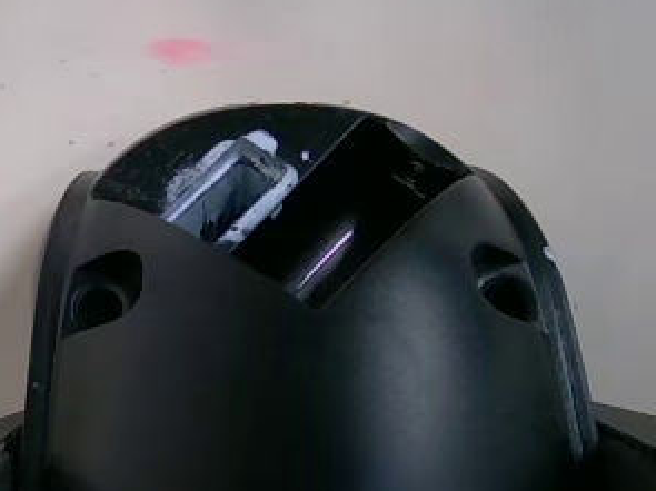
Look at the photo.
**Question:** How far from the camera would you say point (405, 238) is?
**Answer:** 9.4 cm

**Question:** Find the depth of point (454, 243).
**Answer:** 9.5 cm

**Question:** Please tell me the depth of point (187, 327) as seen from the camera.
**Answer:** 8.3 cm

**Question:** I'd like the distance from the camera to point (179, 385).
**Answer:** 8.0 cm

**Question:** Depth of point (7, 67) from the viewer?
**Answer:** 13.6 cm

